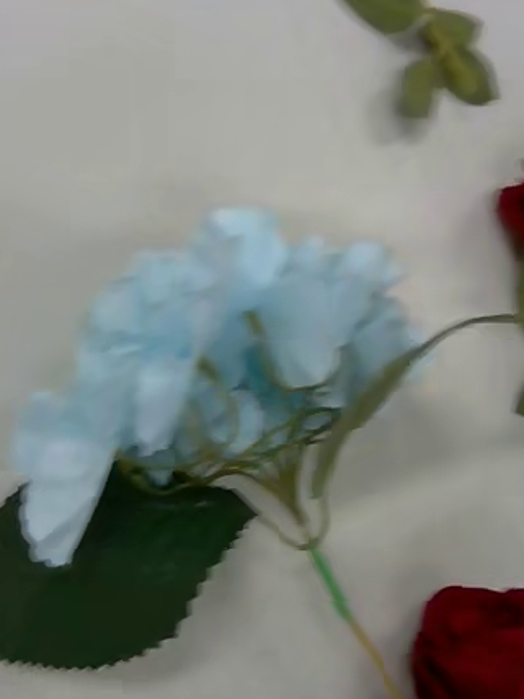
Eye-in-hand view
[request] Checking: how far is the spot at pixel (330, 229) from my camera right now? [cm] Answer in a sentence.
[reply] In this image, the depth of the spot at pixel (330, 229) is roughly 32.2 centimeters.
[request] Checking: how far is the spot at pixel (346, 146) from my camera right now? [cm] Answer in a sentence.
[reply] In this image, the depth of the spot at pixel (346, 146) is roughly 34.3 centimeters.
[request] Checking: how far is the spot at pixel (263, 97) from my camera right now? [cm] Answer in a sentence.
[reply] In this image, the depth of the spot at pixel (263, 97) is roughly 33.1 centimeters.
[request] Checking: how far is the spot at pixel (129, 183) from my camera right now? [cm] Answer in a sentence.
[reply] In this image, the depth of the spot at pixel (129, 183) is roughly 28.6 centimeters.
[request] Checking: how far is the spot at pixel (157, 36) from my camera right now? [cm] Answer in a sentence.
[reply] In this image, the depth of the spot at pixel (157, 36) is roughly 31.6 centimeters.
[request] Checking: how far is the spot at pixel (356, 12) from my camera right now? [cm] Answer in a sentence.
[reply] In this image, the depth of the spot at pixel (356, 12) is roughly 37.5 centimeters.
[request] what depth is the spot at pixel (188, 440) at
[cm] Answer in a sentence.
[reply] Seen from the camera, the spot at pixel (188, 440) lies at a depth of 21.0 centimeters.
